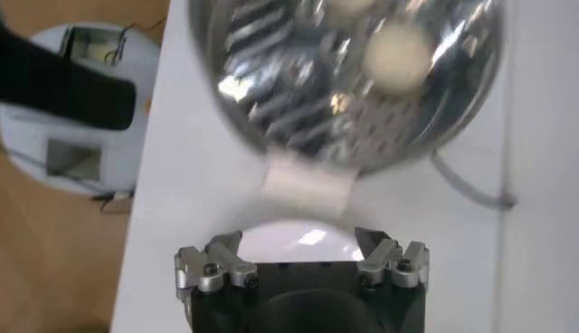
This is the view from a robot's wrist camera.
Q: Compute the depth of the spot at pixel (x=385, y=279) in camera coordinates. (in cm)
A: It's 15.2 centimeters away.
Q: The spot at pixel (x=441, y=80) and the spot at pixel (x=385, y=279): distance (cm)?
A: It comes to 26.0 centimeters.
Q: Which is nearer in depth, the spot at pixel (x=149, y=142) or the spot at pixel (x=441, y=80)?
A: The spot at pixel (x=441, y=80) is closer.
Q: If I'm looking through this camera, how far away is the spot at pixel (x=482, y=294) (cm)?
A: Depth: 48.4 centimeters.
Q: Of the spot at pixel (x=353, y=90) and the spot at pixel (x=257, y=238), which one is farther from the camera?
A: That's the spot at pixel (x=257, y=238).
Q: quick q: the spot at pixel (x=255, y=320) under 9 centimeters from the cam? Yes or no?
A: no
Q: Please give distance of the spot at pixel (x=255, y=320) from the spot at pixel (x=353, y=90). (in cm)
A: It comes to 28.2 centimeters.
